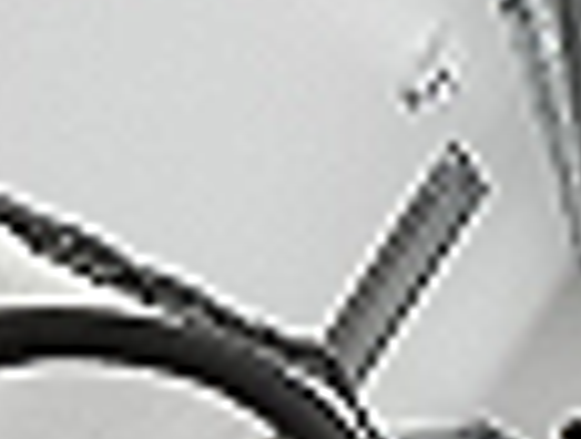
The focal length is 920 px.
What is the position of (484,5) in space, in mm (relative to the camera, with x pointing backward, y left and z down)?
(-1572, -323, -362)

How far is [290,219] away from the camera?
4.514 feet

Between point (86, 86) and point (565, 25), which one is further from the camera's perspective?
point (565, 25)

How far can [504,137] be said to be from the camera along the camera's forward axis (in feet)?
6.988

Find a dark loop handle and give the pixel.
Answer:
[117,342]

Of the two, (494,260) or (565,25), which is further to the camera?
(494,260)

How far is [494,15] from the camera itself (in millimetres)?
1640

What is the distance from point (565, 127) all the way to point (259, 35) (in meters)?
1.573

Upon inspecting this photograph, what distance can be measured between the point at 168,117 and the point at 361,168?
0.590m

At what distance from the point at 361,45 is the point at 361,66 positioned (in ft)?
0.140

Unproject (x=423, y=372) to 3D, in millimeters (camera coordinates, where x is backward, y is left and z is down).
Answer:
(-2704, -377, 442)

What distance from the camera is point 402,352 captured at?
2.377 m

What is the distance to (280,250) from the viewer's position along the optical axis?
1.398 m

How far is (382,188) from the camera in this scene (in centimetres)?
162.3

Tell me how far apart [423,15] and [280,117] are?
1.115 feet

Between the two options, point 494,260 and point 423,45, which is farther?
point 494,260

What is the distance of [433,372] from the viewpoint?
2853 mm

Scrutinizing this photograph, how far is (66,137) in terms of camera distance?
85.2 cm
